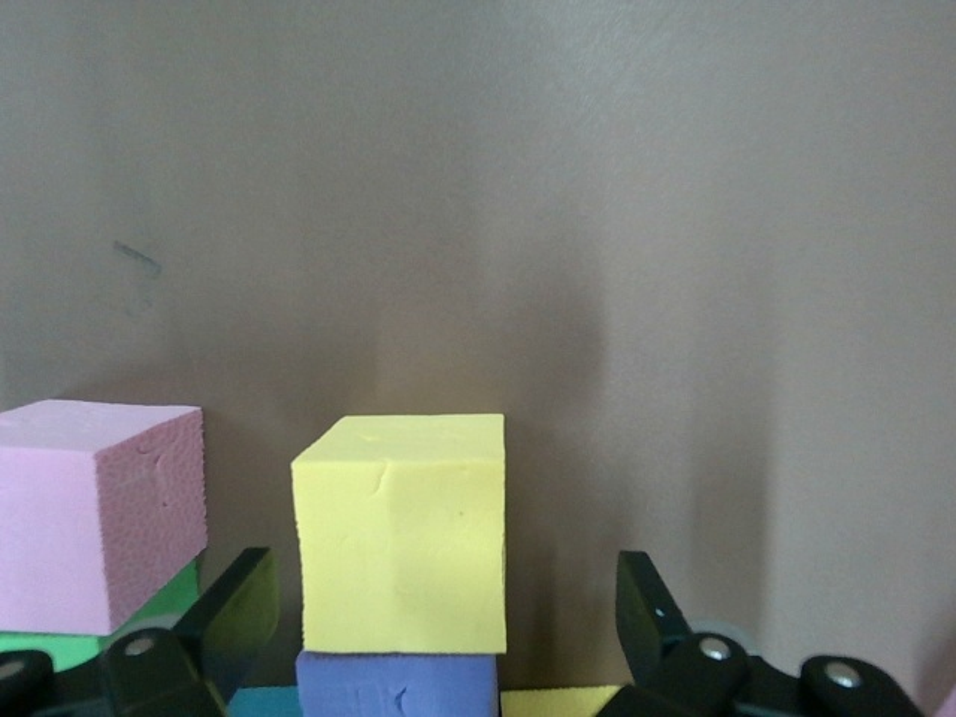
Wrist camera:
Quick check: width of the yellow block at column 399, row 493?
58 millimetres, roughly.

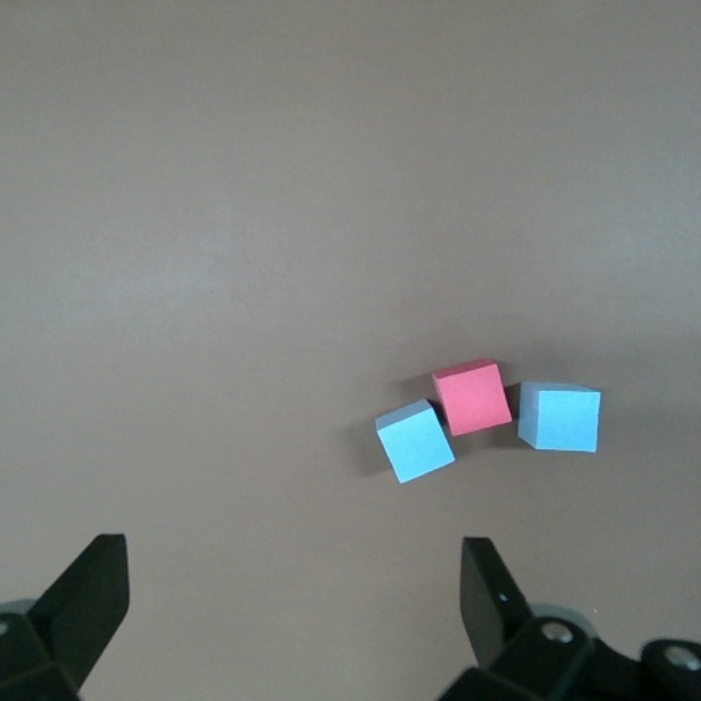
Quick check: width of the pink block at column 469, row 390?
60 millimetres, roughly.

